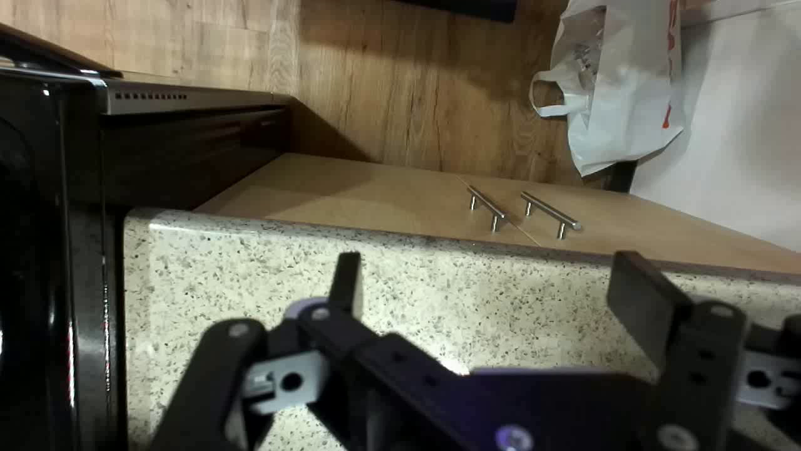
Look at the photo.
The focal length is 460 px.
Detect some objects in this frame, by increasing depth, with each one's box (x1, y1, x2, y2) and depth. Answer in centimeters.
1. black oven: [0, 25, 289, 451]; 30.8 cm
2. wooden cabinet: [198, 153, 801, 274]; 72.6 cm
3. white plastic bag: [529, 0, 684, 176]; 99.4 cm

